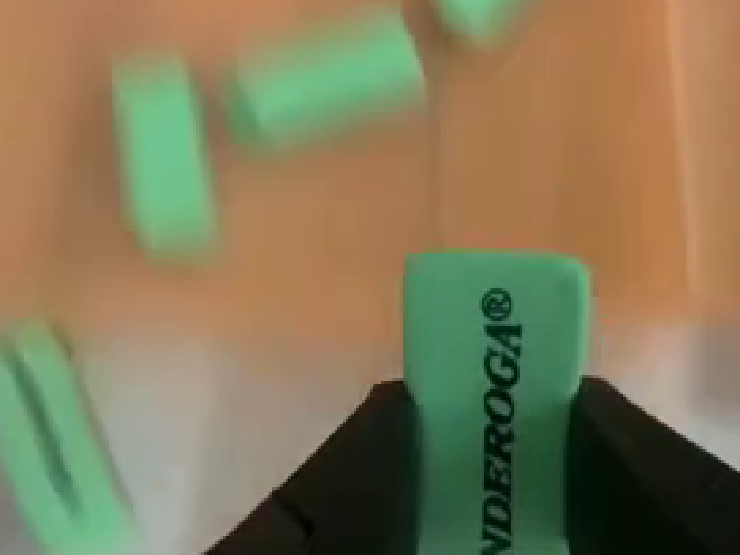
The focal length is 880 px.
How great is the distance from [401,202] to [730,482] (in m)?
0.192

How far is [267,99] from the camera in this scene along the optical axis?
0.835 feet

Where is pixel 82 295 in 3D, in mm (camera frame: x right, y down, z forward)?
(-79, 5, 252)

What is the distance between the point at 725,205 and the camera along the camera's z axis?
0.273 metres

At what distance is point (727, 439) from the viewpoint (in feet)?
0.839

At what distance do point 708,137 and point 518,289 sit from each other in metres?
0.206

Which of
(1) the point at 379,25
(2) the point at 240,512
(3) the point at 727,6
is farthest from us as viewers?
(3) the point at 727,6

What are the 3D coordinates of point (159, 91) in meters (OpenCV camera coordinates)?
(-0.058, -0.052, 0.252)

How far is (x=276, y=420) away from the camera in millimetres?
248

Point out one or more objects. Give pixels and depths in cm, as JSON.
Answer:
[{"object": "green block printed TICONDEROGA", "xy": [491, 384], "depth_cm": 10.0}]

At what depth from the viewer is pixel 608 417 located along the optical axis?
0.313ft

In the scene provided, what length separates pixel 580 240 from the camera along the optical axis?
26.6 centimetres

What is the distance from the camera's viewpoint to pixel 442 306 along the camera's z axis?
10.0 centimetres

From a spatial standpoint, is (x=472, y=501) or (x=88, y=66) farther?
(x=88, y=66)

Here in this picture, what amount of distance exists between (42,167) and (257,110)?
0.064 meters

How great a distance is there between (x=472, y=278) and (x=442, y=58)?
19.1cm

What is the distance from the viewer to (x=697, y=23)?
11.33 inches
